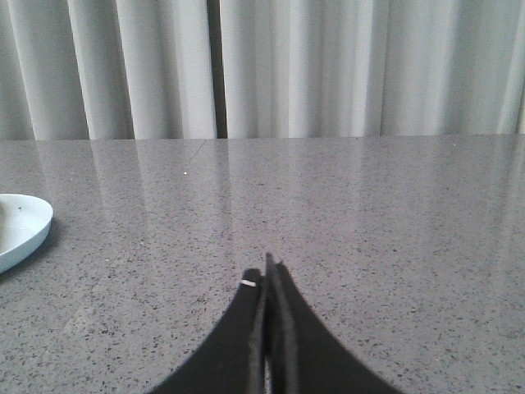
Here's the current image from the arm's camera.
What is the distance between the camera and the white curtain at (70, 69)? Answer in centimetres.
Around 73.7 centimetres.

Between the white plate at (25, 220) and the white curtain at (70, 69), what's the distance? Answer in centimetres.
Around 42.3 centimetres.

